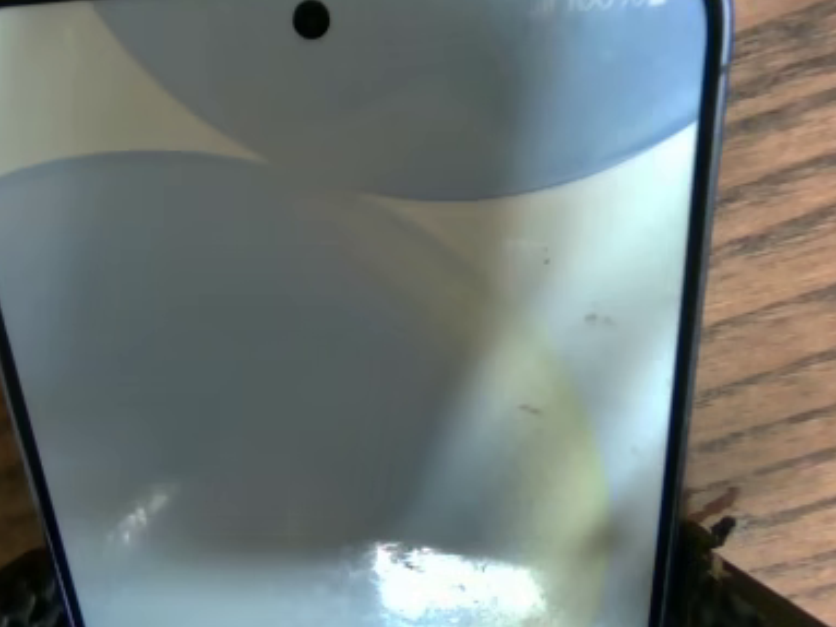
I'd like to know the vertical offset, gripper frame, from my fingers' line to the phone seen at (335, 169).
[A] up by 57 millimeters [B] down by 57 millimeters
A
